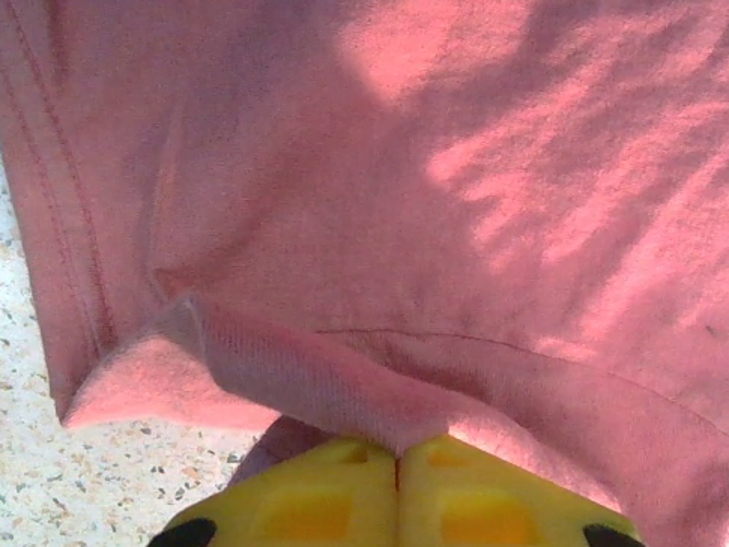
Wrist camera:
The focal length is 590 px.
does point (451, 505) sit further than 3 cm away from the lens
yes

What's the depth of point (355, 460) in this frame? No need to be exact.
3 in

